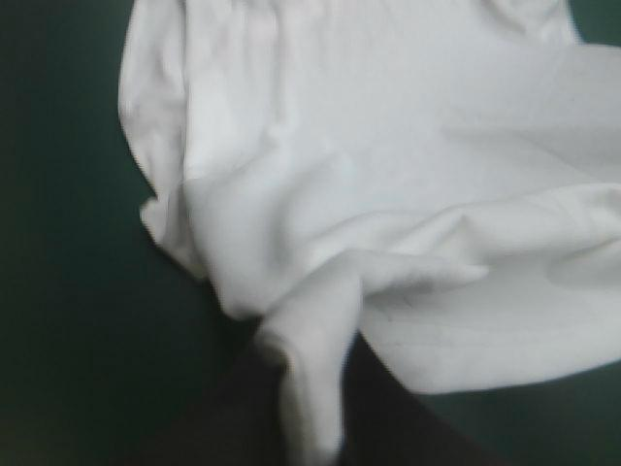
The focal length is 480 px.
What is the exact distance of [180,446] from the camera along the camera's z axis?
0.204 feet

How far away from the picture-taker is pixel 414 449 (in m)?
0.061

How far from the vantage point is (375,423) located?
0.068 metres

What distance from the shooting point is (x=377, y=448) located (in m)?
0.062

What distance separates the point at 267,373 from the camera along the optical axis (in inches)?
3.27

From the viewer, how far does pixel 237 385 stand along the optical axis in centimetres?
8.0

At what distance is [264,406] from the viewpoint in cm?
7.4

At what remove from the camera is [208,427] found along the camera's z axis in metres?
0.067
